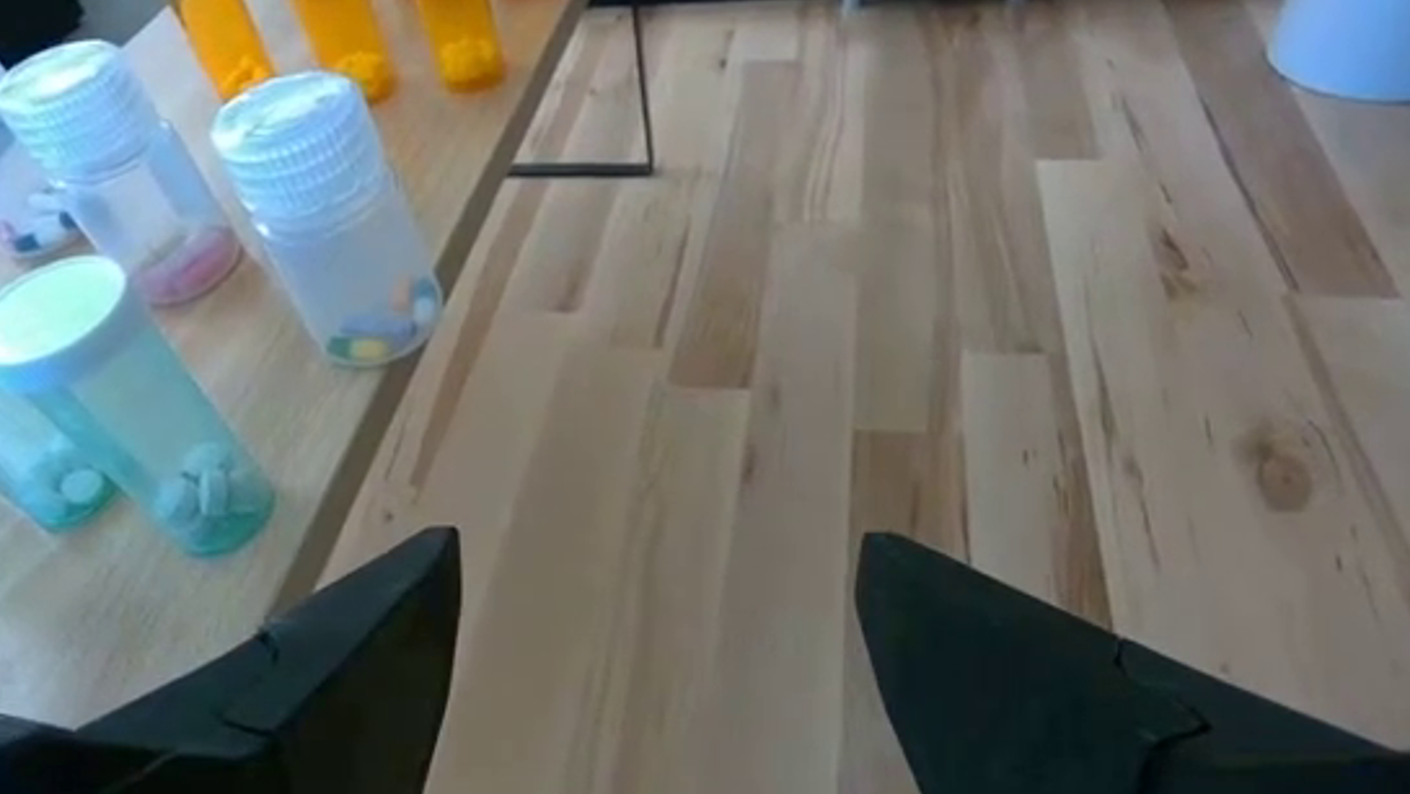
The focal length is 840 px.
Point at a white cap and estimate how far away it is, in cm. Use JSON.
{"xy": [73, 107], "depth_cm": 19.4}
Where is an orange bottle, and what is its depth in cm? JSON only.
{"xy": [236, 60], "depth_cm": 30.0}
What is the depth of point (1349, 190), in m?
0.396
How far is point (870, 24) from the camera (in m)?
0.563
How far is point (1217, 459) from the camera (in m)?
0.317
